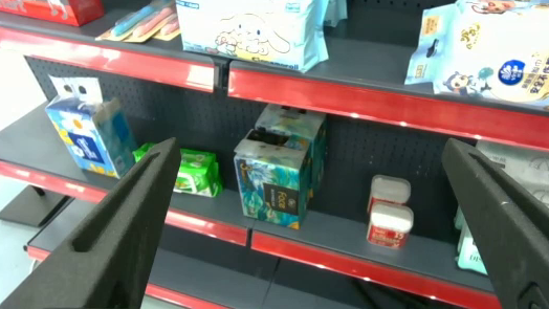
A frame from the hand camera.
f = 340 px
<question>Along the viewing direction, how far away is point (34, 199)? No need to be exact.</question>
<answer>1.32 meters</answer>
<question>Along the viewing direction, how far away is point (390, 13)? No need to be exact.</question>
<answer>0.64 meters</answer>
<question>Along the viewing direction, how far away is point (436, 278)? No need to be exact.</question>
<answer>0.66 meters</answer>
<question>Along the viewing direction, how far away is point (437, 153)? No need to be exact.</question>
<answer>0.80 meters</answer>
<question>Along the viewing direction, how far away is point (191, 39)? No need to be exact.</question>
<answer>0.51 meters</answer>
<question>Along the viewing direction, how far away is point (80, 201)? No need to be exact.</question>
<answer>1.20 meters</answer>
